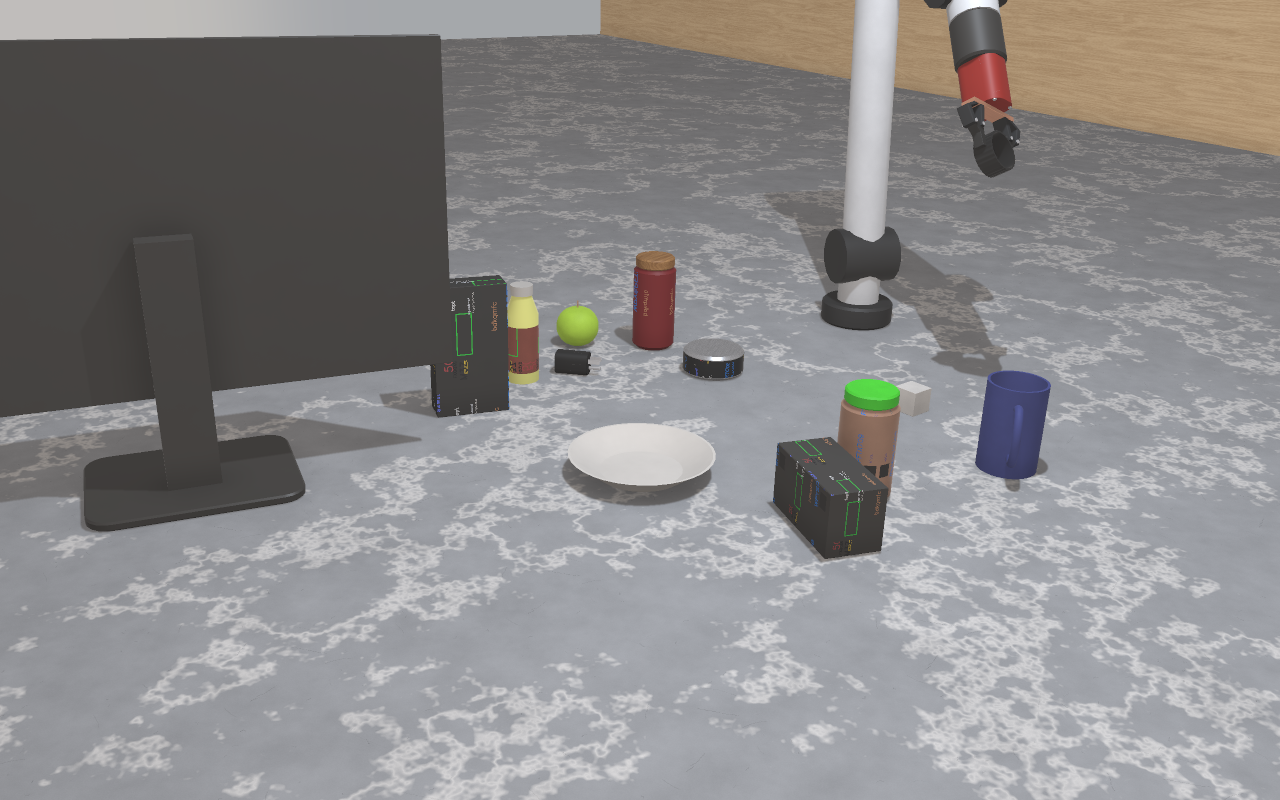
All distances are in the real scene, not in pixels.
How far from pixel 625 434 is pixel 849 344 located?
0.514 metres

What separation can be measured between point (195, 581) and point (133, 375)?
0.252 meters

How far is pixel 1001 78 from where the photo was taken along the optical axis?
58.29 inches

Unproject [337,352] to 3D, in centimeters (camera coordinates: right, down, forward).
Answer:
(-33.5, -5.3, 130.8)

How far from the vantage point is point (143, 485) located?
4.166ft

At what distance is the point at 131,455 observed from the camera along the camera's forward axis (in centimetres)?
133.8

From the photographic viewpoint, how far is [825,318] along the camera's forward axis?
1.870 metres

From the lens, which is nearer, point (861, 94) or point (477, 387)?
point (477, 387)

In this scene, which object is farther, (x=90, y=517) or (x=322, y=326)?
(x=322, y=326)

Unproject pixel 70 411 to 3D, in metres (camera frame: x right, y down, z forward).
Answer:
(-0.710, 0.014, 1.473)

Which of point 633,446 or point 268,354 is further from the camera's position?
point 633,446

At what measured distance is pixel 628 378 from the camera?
1627 mm

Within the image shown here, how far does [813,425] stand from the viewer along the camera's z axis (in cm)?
149.3

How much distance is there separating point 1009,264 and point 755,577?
1299 mm

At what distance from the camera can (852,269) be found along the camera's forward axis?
5.940 feet

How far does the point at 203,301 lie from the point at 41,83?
0.254 metres

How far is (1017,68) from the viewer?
4.076 meters

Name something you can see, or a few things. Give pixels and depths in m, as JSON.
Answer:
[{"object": "box", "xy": [474, 350], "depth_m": 1.467}]
